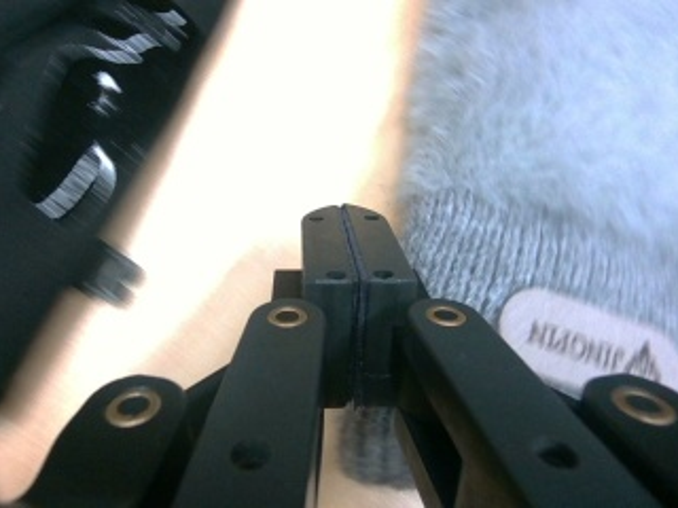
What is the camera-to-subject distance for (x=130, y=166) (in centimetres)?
12.0

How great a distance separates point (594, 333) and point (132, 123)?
0.129 m

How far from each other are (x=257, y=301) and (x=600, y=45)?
0.134 meters

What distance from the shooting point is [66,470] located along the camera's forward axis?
48mm

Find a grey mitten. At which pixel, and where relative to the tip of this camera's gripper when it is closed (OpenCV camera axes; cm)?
[579,191], offset (6.3, -1.9, 1.7)

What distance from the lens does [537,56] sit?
14.5 centimetres

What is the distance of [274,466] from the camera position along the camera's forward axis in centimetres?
4.8

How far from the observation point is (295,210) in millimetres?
127

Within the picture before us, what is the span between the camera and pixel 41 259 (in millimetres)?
106

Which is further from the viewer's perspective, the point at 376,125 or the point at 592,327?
the point at 376,125

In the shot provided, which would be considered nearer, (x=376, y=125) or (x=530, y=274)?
(x=530, y=274)

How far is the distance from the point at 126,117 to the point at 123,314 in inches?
2.08

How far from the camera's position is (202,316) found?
11.5cm

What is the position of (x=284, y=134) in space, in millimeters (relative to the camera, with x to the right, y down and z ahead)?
(-16, -35, 132)

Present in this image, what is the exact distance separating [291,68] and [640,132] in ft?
0.347

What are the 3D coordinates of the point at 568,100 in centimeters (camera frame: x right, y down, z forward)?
(6.8, -4.6, 14.0)

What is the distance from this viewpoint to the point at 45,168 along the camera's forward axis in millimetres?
110
